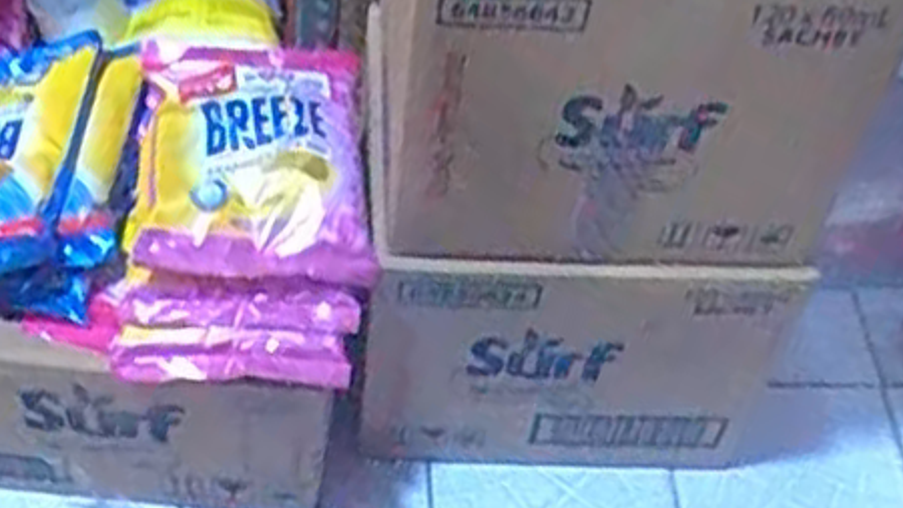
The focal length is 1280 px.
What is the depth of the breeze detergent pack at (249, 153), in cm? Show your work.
Opposite edges: (125, 235), (371, 235)
True span ~ 17.2 cm
Apparent span = 371 - 125 = 246 px
Distance = focal length * true span / apparent span = 1280 * 17.2 / 246 = 89.5 cm
